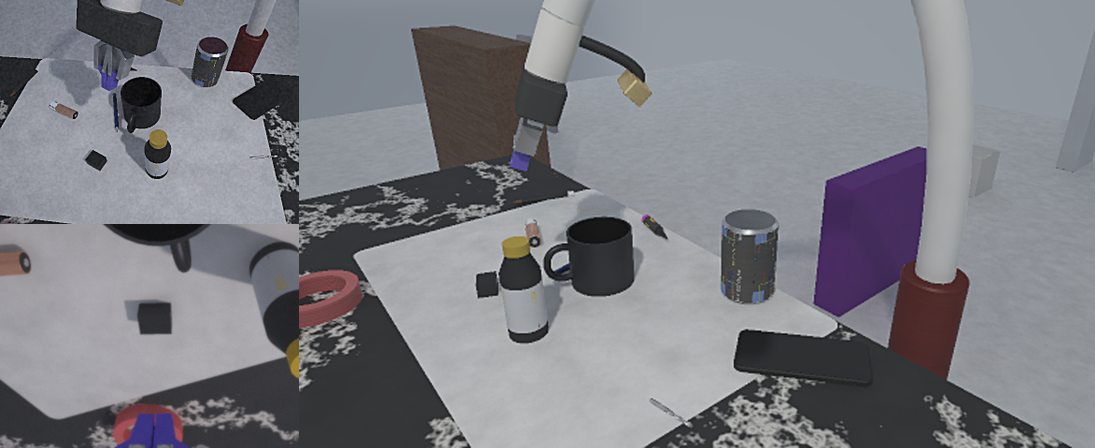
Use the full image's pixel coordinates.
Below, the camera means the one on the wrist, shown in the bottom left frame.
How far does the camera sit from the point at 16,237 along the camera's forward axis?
293mm

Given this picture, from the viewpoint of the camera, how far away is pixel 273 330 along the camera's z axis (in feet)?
0.713

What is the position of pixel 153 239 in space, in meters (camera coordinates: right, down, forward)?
(0.003, -0.061, 0.200)

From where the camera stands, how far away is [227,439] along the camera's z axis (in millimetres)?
494

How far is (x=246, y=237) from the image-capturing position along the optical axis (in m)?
0.272

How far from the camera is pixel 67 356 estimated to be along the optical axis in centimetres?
39.3

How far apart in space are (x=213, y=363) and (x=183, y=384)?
0.055m

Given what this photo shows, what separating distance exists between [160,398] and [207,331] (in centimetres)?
13.8

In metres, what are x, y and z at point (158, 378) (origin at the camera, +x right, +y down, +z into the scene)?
(0.011, 0.057, 0.407)

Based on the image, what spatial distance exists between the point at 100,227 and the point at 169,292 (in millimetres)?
88

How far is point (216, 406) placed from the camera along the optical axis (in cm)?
43.8

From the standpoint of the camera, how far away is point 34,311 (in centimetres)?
34.9

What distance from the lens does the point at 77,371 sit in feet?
1.346
